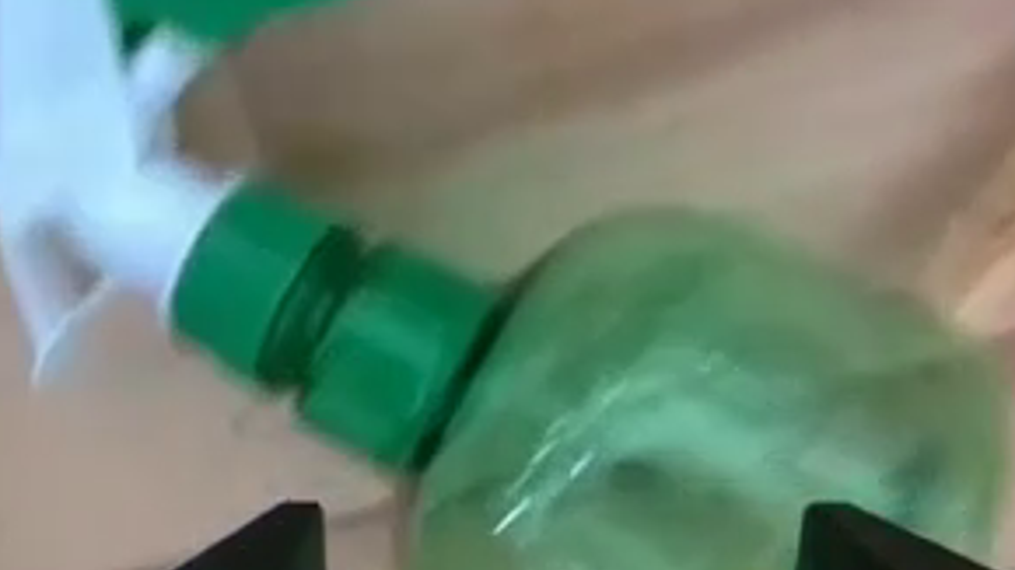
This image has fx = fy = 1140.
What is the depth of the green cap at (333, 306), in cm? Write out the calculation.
True size ~ 2.5 cm
Endpoints: (294, 385), (366, 241)
Size in pixels = sqrt((366 - 294)**2 + (385 - 241)**2) = 161 px
Distance = focal length * true size / size in pixels = 1140 * 2.5 / 161 = 17.7 cm
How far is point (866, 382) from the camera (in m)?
0.152
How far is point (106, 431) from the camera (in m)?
0.216
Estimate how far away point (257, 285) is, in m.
0.170
